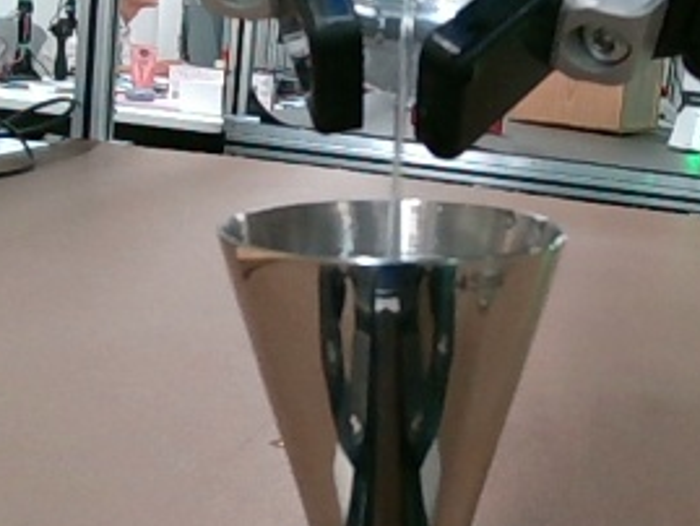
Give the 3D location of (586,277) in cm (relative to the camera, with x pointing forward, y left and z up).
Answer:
(79.8, -19.1, -1.1)

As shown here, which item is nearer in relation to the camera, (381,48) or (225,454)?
(381,48)

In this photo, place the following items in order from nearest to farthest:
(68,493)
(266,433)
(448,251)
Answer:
(448,251), (68,493), (266,433)

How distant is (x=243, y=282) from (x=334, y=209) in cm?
3.0

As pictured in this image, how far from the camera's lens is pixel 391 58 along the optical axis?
0.190 meters

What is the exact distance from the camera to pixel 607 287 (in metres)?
0.770

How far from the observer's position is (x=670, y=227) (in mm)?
1147

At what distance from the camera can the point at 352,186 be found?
1.178 m

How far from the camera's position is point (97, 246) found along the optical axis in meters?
0.750

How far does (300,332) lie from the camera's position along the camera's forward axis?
0.120 m

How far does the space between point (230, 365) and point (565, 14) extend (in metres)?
0.345

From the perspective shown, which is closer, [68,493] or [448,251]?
[448,251]

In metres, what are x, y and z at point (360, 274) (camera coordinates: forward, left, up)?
(0.113, -0.001, -0.001)

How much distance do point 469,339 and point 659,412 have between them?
0.400 metres

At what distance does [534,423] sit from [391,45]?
301mm

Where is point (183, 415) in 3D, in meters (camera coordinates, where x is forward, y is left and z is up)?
(0.433, 0.069, -0.064)

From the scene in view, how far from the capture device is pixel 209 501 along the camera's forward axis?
354 millimetres

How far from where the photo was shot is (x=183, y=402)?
0.447 meters

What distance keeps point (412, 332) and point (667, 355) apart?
514mm

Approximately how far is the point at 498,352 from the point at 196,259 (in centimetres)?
62.4

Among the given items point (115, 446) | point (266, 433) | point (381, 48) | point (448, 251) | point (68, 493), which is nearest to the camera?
point (448, 251)

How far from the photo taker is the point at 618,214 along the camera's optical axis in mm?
1202
